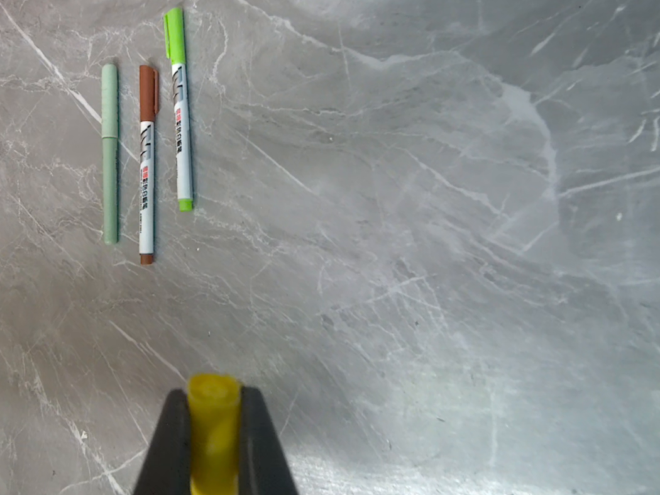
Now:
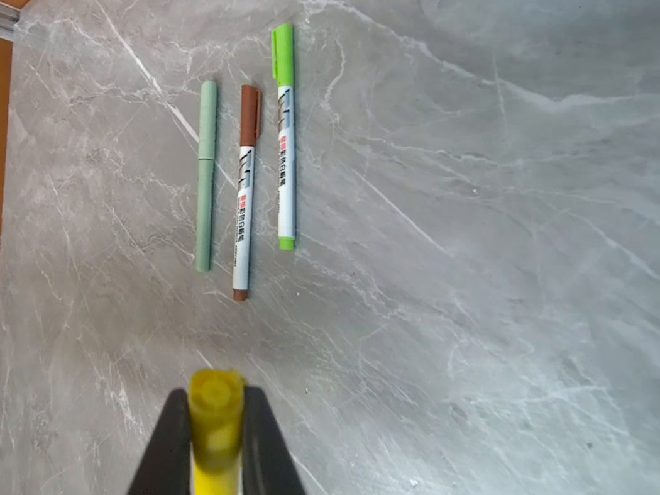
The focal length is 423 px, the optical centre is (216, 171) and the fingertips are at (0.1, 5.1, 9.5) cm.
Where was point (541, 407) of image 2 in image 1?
[384, 302]
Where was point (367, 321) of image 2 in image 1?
[255, 261]
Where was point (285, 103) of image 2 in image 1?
[178, 79]
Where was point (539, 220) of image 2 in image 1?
[376, 156]
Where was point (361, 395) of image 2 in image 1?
[254, 326]
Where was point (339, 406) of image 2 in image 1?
[236, 340]
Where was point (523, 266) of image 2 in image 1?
[367, 193]
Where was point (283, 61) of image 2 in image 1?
[174, 42]
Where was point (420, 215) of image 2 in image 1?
[291, 164]
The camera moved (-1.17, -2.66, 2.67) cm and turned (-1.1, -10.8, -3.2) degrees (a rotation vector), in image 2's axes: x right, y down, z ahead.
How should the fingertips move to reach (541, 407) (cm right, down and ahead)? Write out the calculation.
In image 1: (384, 302)
Lens distortion: small
Corrected for the turn = (384, 302) rotated by (1.1, 10.8, 3.2) degrees = (475, 318)
Shift in y = 318 - 407 = -89 px
Pixels from centre = 318 - 171 = 147 px
Depth = (focal length × move down - pixels from centre × move ahead) / shift = (423 × (-2.66) - 147 × 2.67) / (-89) = (-1125.18 - 392.49) / (-89) = -1517.67 / (-89) = 17.1 cm
Right of the camera ≈ 13.2 cm
Down from the camera ≈ 8.9 cm
Offset = (right, down, depth) - fingertips = (13.2, 8.9, 17.1) - (0.1, 5.1, 9.5) = (13.1, 3.8, 7.6) cm
Between the fingers? no
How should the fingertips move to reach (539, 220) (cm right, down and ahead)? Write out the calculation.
In image 1: (376, 156)
Lens distortion: small
Corrected for the turn = (376, 156) rotated by (1.1, 10.8, 3.2) degrees = (476, 158)
Shift in x = 476 - 539 = -63 px
Pixels from centre = 476 - 216 = 260 px
Depth = (focal length × move right - pixels from centre × move ahead) / shift = (423 × (-1.17) - 260 × 2.67) / (-63) = (-494.91 - 694.2) / (-63) = -1189.11 / (-63) = 18.9 cm
Right of the camera = (x - centre x) × depth / focal length = (539 - 216) × 18.9 / 423 = 14.4 cm
Down from the camera = (y - centre y) × depth / focal length = (220 - 171) × 18.9 / 423 = 2.2 cm
Offset = (right, down, depth) - fingertips = (14.4, 2.2, 18.9) - (0.1, 5.1, 9.5) = (14.3, -2.9, 9.4) cm
Between the fingers? no
